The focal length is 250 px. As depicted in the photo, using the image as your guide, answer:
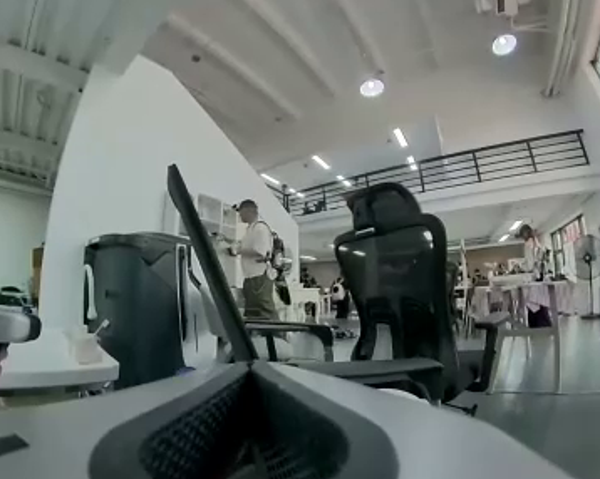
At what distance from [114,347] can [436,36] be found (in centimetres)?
700.8

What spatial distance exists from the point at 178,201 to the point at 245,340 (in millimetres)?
236

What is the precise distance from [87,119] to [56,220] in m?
0.761

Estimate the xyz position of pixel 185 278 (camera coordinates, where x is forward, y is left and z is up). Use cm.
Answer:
(135.0, 65.4, -22.8)

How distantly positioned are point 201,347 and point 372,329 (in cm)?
99.6

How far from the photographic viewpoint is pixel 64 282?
3.710 feet

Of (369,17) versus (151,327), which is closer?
(151,327)

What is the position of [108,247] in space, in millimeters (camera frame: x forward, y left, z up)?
(1167, 1058, -39)

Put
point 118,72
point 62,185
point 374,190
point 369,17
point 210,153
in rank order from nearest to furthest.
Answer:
point 374,190 < point 62,185 < point 118,72 < point 210,153 < point 369,17

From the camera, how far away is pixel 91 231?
1.328m

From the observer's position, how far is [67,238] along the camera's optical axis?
118.6cm

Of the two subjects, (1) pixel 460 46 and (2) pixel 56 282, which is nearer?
(2) pixel 56 282

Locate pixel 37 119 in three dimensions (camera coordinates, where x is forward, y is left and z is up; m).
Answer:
(1.886, 3.019, 1.482)

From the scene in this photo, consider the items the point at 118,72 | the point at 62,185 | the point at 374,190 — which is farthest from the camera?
the point at 118,72

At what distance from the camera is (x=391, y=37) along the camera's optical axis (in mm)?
4659

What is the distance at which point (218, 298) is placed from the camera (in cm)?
35.8

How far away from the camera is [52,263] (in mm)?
1092

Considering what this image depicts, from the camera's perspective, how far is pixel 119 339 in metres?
1.032

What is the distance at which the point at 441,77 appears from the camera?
5.155 meters

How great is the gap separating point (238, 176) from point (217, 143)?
61.1 cm

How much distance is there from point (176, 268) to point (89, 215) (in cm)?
77.0

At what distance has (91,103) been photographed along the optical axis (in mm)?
1320
